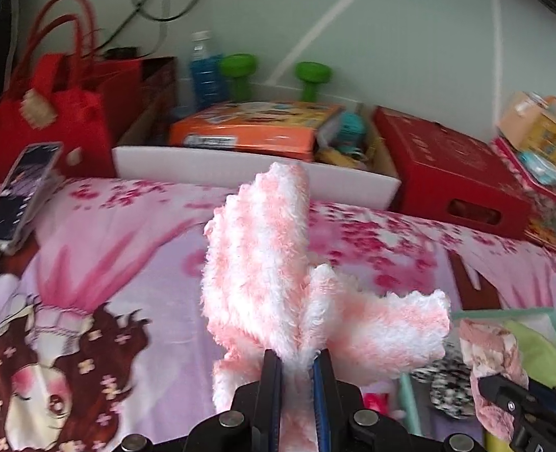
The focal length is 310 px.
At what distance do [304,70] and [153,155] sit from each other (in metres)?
0.346

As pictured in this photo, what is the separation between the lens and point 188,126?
18.42 inches

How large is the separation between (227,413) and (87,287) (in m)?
0.270

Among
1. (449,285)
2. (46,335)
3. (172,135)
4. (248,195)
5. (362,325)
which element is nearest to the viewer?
(362,325)

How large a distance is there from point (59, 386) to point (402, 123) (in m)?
0.691

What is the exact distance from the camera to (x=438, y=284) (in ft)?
1.141

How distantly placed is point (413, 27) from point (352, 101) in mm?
229

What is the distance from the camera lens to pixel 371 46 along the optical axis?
57.0 cm

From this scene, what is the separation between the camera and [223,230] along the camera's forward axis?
0.153 meters

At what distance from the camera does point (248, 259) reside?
0.134m

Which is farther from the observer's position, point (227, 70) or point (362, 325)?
point (227, 70)

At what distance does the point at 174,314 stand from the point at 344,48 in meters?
0.599

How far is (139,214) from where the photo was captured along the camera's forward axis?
355 millimetres

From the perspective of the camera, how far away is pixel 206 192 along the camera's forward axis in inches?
15.84

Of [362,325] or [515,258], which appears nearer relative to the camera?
[362,325]

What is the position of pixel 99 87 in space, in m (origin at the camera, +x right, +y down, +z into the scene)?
(-0.243, -0.201, 0.352)

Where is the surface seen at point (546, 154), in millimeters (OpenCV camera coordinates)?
(674, -223, 571)

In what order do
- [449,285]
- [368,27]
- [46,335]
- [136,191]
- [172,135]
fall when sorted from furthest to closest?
1. [368,27]
2. [172,135]
3. [136,191]
4. [449,285]
5. [46,335]

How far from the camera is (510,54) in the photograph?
1.680ft

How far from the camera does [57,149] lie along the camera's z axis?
0.352 metres

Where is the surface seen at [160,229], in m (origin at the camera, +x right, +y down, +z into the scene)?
(-0.134, 0.001, 0.342)

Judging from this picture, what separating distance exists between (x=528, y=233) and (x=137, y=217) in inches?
31.00

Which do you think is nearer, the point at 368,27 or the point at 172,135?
the point at 172,135
